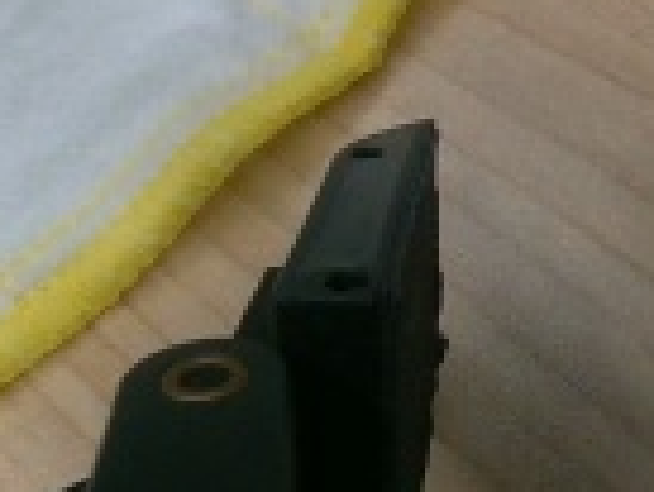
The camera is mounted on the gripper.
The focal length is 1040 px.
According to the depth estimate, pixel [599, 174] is 12.3 centimeters from the camera.
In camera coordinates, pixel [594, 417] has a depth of 11.1 centimeters.
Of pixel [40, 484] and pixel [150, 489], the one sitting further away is pixel [40, 484].
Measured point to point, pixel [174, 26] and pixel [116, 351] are 4.2 centimeters apart.
